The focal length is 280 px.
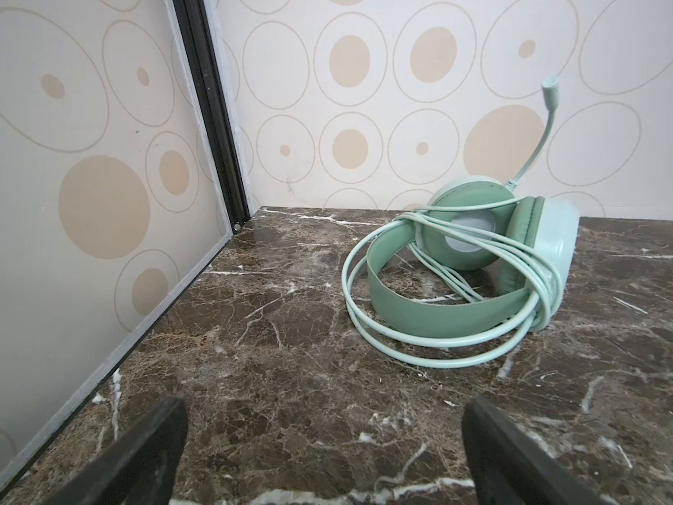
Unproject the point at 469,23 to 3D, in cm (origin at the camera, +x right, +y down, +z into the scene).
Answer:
(16.5, -26.7, 36.1)

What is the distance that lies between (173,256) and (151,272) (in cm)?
4.2

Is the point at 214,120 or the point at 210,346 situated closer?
the point at 210,346

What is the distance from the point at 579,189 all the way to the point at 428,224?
1.001 feet

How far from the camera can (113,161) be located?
0.993 feet

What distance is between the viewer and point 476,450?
3.36 inches

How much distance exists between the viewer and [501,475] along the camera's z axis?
7.5 cm

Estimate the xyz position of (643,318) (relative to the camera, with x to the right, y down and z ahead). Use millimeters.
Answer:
(288, 58, 279)

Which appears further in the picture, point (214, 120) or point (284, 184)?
point (284, 184)

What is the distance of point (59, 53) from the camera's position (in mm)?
247

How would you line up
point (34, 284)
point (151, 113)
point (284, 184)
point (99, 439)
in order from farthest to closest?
1. point (284, 184)
2. point (151, 113)
3. point (34, 284)
4. point (99, 439)

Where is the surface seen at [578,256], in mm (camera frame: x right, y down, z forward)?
(296, 5, 360)

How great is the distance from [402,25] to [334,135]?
0.516 feet

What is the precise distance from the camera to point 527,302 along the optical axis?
8.96 inches

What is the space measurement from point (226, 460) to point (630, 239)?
521mm

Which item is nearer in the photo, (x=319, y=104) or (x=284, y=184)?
(x=319, y=104)

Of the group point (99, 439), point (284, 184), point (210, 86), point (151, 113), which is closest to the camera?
point (99, 439)

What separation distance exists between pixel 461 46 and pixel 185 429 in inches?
18.29

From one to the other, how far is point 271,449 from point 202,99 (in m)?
0.446

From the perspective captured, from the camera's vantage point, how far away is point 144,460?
2.70 inches

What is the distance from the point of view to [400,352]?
0.242 meters

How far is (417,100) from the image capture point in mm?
412

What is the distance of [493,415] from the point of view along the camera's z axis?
8.1 centimetres
